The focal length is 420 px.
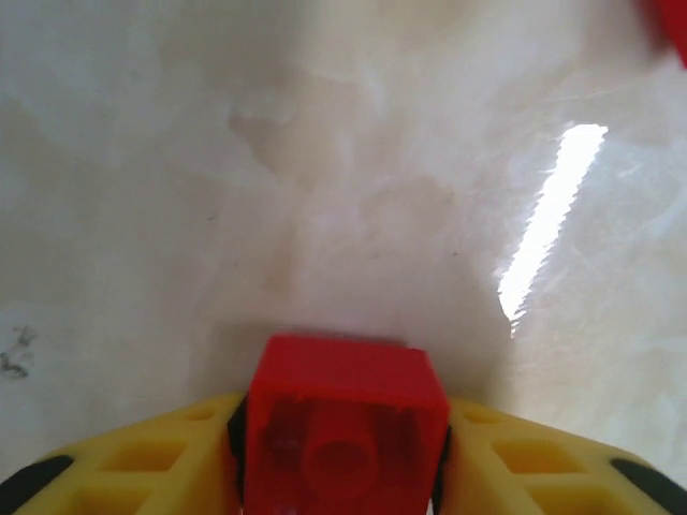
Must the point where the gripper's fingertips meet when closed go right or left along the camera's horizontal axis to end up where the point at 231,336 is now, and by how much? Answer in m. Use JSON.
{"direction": "left", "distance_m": 0.023}

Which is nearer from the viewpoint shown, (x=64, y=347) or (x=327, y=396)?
(x=327, y=396)

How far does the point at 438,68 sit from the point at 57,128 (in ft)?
0.238

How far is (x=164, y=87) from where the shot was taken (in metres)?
0.078

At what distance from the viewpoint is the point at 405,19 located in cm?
7.3

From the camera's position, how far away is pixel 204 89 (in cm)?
7.8

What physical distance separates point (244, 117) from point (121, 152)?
0.082 ft

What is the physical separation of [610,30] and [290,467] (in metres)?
0.093

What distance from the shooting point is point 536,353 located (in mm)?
88

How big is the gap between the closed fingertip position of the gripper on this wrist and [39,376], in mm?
68

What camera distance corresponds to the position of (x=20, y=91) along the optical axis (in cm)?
7.9

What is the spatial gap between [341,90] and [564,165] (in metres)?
0.044

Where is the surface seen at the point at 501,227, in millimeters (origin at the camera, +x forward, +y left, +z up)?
(82, -32, 6)

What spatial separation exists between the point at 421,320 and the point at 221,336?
4.2 centimetres

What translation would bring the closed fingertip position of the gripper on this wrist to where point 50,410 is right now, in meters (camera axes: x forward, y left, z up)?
(0.002, 0.067, 0.000)

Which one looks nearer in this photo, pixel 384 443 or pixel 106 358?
pixel 384 443

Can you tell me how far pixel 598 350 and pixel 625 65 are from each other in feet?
0.180

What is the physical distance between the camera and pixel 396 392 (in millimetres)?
69

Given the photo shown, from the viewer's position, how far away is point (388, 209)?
0.082m

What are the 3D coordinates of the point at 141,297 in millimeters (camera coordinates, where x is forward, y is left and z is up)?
(88, 41, -8)

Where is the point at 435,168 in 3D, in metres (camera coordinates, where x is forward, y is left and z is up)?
(0.080, -0.019, 0.017)

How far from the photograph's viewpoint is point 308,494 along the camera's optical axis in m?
0.071

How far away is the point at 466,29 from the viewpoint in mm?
73
